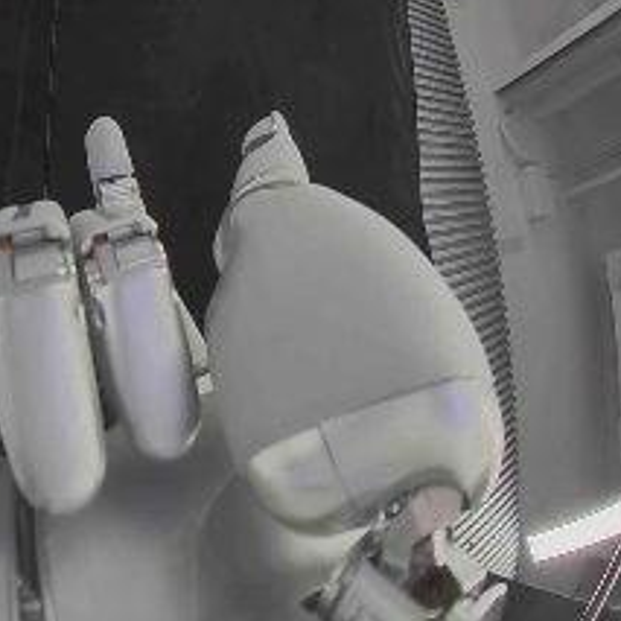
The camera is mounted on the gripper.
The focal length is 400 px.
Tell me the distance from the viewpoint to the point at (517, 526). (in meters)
1.802 m

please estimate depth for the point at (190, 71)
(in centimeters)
84.5 cm

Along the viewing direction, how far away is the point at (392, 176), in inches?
49.7 in

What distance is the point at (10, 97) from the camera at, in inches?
24.4 in

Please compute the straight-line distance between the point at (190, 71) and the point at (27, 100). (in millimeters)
400 mm

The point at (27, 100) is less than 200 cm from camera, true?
Yes

